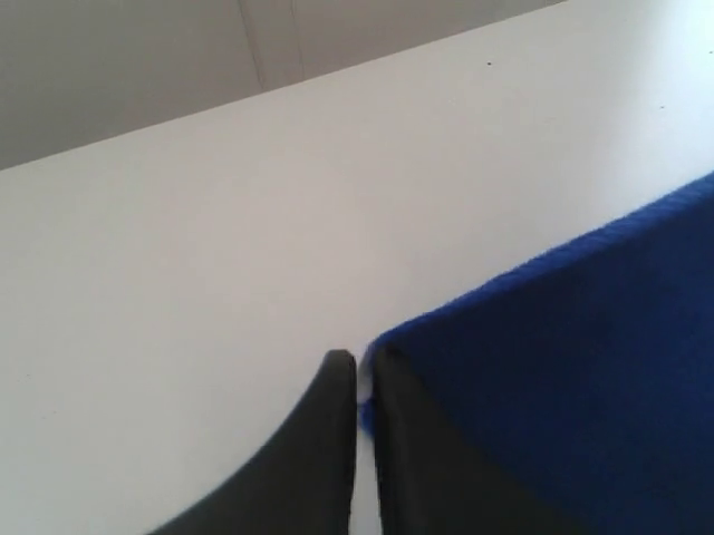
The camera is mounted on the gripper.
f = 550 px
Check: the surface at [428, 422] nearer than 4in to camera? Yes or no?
yes
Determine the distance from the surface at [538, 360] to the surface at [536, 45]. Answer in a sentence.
A string stretched from the surface at [538, 360] to the surface at [536, 45] would measure 9.1in.
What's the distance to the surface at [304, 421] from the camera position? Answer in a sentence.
The z-distance from the camera to the surface at [304, 421] is 3.4in.
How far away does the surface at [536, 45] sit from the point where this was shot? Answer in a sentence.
The surface at [536, 45] has a depth from the camera of 13.5in.
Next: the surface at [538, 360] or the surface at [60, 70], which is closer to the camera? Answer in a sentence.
Of the surface at [538, 360] and the surface at [60, 70], the shallower in depth is the surface at [538, 360].
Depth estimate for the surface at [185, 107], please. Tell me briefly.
The depth of the surface at [185, 107] is 13.3in.
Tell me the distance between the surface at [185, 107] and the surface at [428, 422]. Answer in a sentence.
The distance of the surface at [185, 107] from the surface at [428, 422] is about 11.8in.
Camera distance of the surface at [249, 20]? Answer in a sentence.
The camera sees the surface at [249, 20] at a depth of 12.6in.
